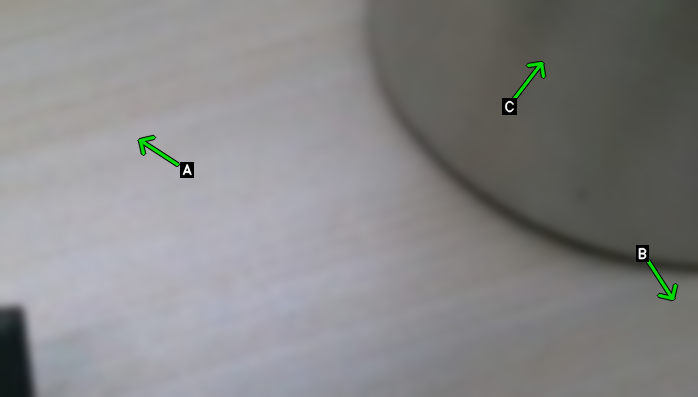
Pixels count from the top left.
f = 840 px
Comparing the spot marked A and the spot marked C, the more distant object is the spot marked A.
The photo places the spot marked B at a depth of 4.6 inches.
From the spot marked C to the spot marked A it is 2.6 inches.
